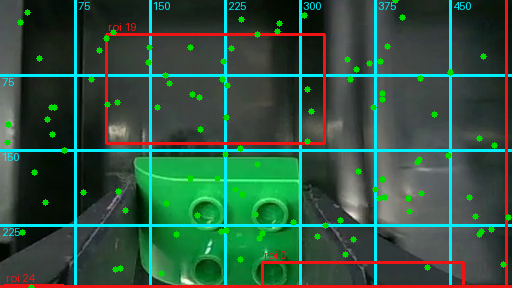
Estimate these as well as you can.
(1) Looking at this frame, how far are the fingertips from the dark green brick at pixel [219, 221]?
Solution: 20 millimetres
